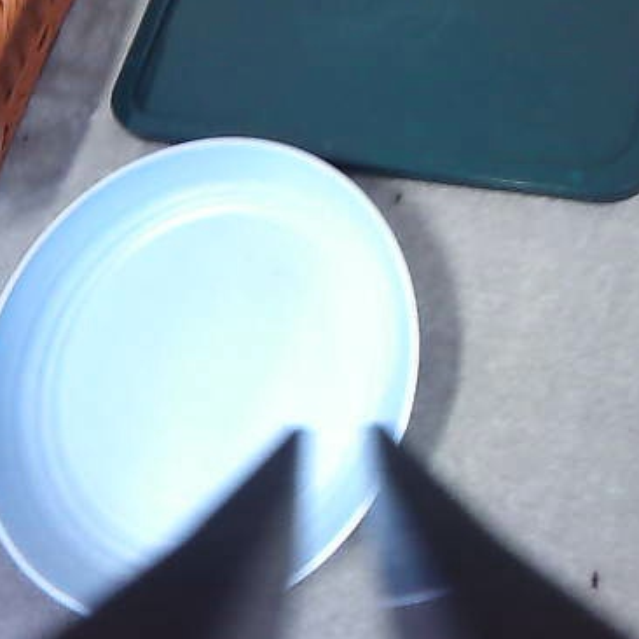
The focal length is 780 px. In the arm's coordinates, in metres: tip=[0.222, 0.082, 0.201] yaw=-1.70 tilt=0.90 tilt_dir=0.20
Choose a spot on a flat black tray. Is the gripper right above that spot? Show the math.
Flat black tray: pixel (426, 18)
Where the gripper would land: (525, 564)
Gap right in the picture ≈ -0.018 m
Gap up in the picture ≈ 0.235 m
Picture right, in the arm's axes = (cos(yaw), sin(yaw)) = (cos(-1.70), sin(-1.70)) = (-0.129, -0.992)
Picture up, in the arm's axes = (-sin(yaw), cos(yaw)) = (0.992, -0.129)
Move = gap right × picture right + gap up × picture up = -0.018 × (-0.129, -0.992) + 0.235 × (0.992, -0.129) = (0.235, -0.012) m
New position = tip + move = (0.222, 0.082) + (0.235, -0.012) = (0.457, 0.070) m
Distance to move = √(0.235² + (-0.012)²) = 0.235 m
Lined up (within 0.02 m)? 0.235 ≥ 0.02, so no
